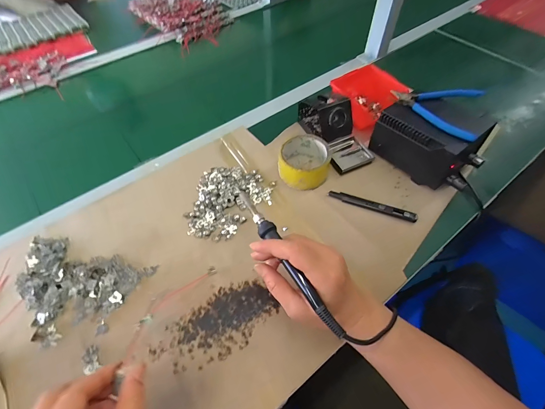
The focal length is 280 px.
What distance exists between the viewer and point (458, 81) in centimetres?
75.9

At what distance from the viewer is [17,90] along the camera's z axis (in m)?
0.64

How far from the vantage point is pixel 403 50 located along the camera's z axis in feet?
2.84

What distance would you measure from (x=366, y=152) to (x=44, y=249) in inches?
21.28

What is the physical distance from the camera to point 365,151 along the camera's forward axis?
19.99 inches

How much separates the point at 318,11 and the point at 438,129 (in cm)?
139.4

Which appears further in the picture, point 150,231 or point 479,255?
point 479,255

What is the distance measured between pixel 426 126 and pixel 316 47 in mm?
1484

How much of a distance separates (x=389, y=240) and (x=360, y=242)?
1.70 inches

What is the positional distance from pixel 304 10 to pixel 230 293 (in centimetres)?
163.7

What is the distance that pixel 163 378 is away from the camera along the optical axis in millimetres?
325

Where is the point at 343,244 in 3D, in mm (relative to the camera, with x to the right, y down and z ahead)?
(104, 58, 407)

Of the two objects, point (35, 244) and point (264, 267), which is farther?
point (35, 244)

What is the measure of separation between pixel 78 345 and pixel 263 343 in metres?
0.23

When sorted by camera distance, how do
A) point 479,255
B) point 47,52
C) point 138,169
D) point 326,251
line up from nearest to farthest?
point 326,251 → point 138,169 → point 47,52 → point 479,255

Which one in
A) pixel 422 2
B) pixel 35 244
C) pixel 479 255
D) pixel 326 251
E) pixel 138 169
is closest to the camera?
pixel 326 251

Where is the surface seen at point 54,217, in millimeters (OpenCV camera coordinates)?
(-353, 20, 449)

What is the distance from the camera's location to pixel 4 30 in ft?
2.61

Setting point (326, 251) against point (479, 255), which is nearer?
point (326, 251)

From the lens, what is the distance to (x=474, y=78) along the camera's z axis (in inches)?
27.78

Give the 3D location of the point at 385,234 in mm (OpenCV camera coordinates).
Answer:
(170, 45, 420)

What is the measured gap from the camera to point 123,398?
232 mm

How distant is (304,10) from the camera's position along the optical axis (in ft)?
4.92
